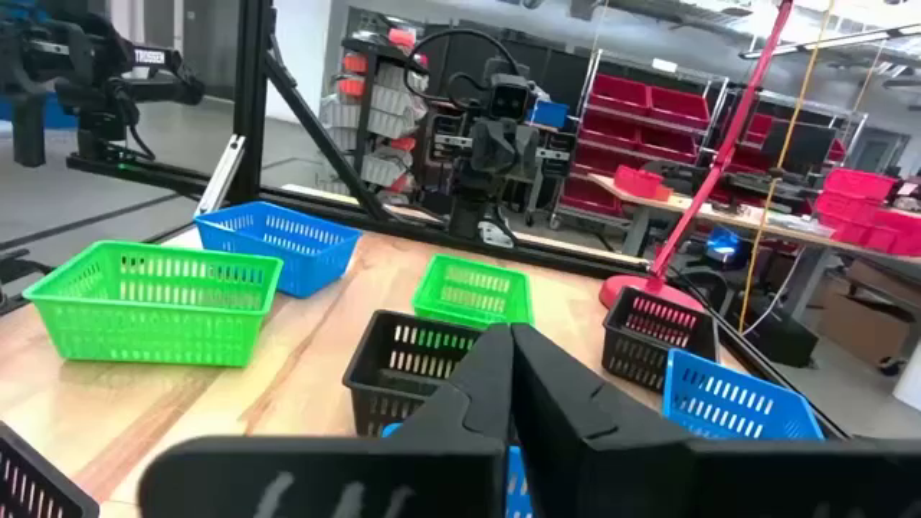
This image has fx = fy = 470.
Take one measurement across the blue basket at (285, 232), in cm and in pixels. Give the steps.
Real size ≈ 15.9 cm
Opposite edges: (196, 223), (345, 269)
Size in the image = √((345 − 196)² + (269 − 223)²) = 156 px
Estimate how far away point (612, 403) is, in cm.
6.6
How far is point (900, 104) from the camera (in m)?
4.153
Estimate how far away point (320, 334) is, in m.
0.432
